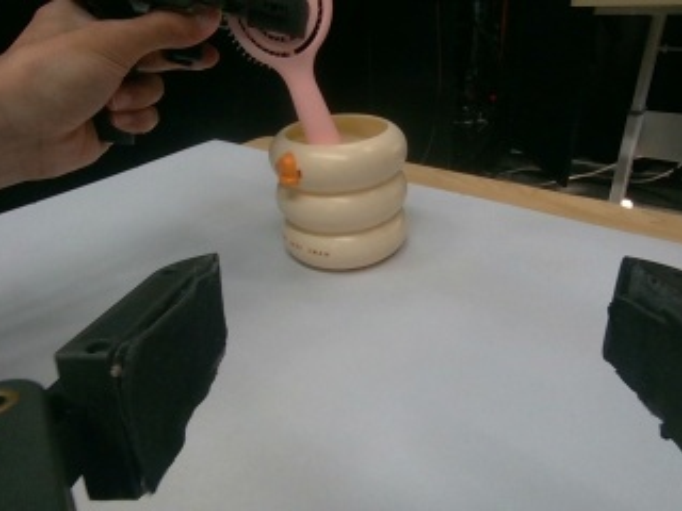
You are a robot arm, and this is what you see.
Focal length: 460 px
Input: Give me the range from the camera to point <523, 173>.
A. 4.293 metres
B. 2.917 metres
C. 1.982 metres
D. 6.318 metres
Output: C. 1.982 metres
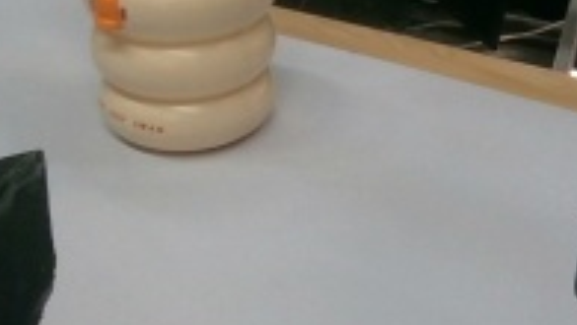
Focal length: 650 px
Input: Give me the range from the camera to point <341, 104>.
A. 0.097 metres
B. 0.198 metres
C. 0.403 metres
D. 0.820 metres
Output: C. 0.403 metres
